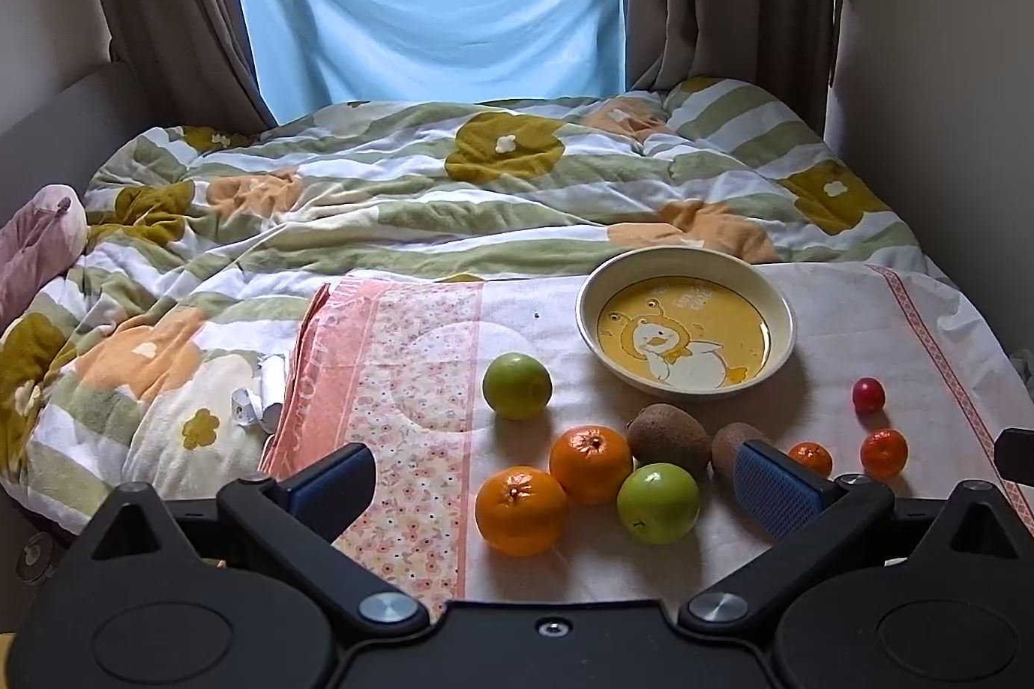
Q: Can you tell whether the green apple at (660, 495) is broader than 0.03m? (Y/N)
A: Y
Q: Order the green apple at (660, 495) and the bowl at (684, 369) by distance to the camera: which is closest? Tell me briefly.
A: Should be the green apple.
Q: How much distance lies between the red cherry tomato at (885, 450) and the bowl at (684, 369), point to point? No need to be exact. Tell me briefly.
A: Roughly 0.19m.
